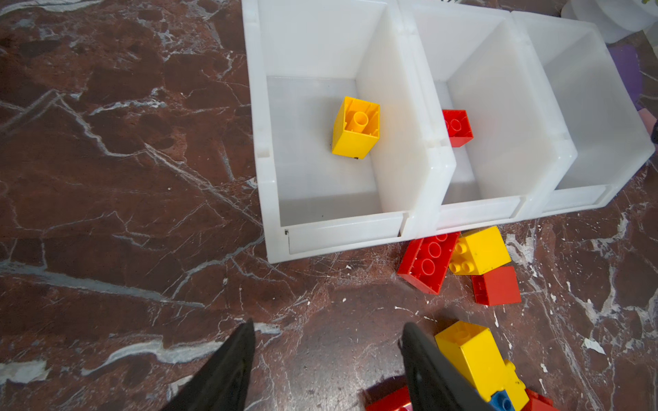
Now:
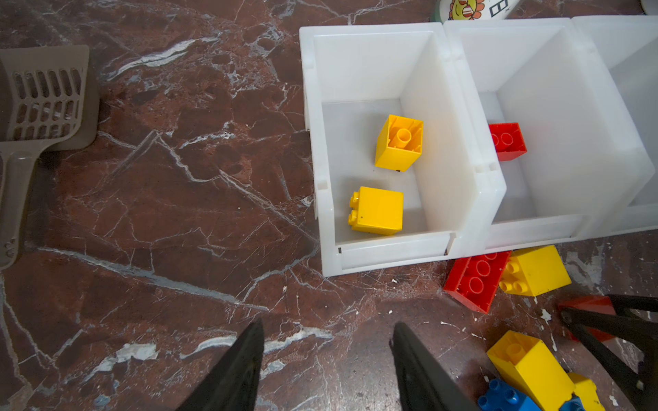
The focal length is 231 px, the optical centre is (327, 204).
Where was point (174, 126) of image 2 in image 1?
[83, 87]
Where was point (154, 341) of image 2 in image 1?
[43, 356]
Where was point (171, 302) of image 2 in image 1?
[71, 305]
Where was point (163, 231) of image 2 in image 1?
[62, 216]
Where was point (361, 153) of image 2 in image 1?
[315, 133]
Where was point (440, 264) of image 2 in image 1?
[394, 248]
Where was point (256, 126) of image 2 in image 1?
[194, 96]
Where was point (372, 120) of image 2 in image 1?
[328, 101]
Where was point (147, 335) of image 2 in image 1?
[32, 350]
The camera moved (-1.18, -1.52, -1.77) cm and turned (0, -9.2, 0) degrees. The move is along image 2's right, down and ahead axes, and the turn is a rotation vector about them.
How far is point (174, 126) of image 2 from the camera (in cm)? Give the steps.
Match in image 1: (83, 87)
Lens distortion: small, but non-square pixels can throw off triangulation
Depth: about 23.9 cm
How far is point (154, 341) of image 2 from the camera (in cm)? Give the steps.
Match in image 1: (43, 356)
Lens distortion: small, but non-square pixels can throw off triangulation
Depth: about 19.1 cm
